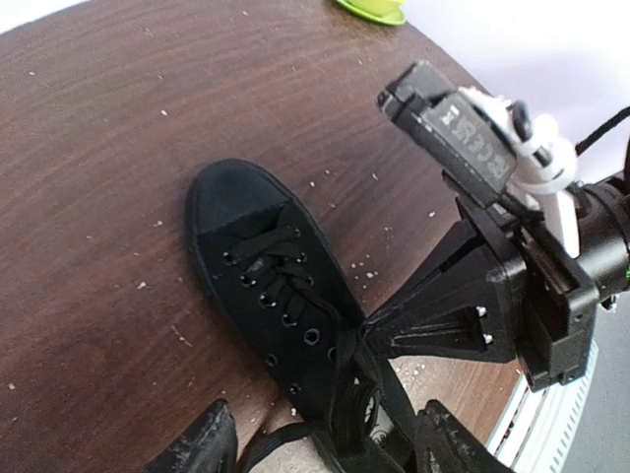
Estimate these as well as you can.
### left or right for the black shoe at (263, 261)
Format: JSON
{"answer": "left"}

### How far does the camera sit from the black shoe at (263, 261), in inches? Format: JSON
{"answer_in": 7.3}

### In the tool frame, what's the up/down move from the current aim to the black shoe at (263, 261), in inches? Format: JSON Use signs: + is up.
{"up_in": 0.1}

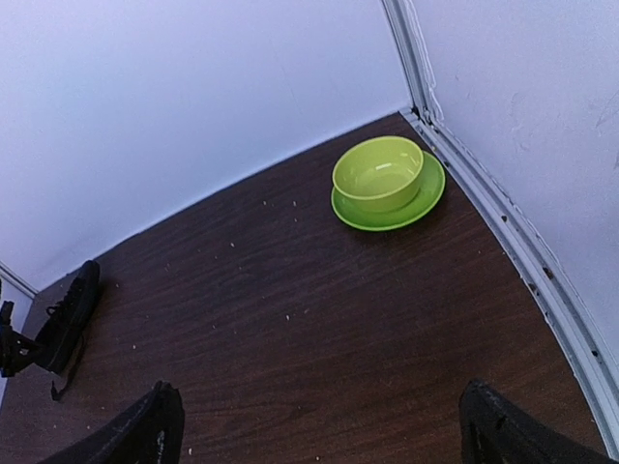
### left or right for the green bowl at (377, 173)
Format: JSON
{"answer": "right"}

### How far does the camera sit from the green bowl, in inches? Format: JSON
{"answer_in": 16.8}

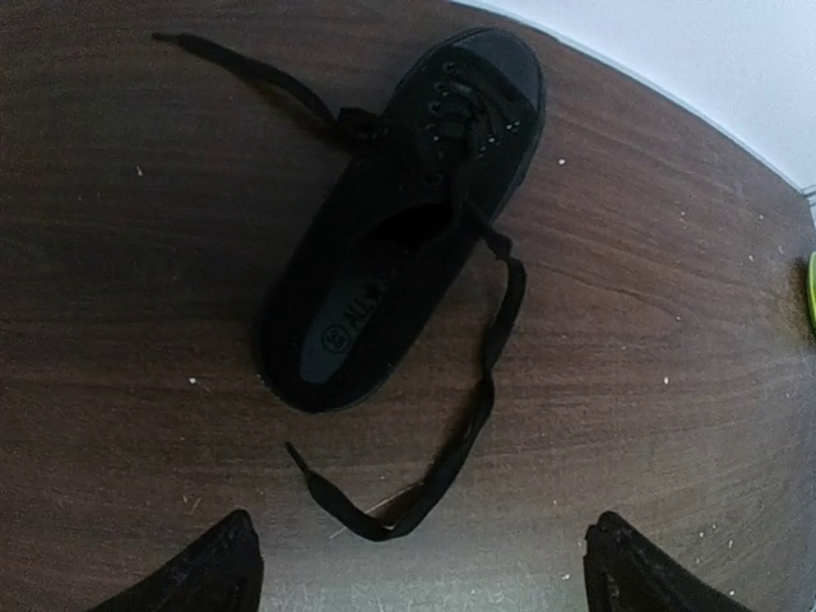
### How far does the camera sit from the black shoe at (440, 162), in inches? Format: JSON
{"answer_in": 7.5}

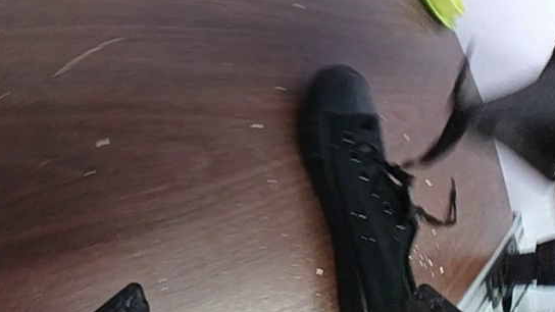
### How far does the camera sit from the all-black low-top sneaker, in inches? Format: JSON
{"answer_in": 10.3}

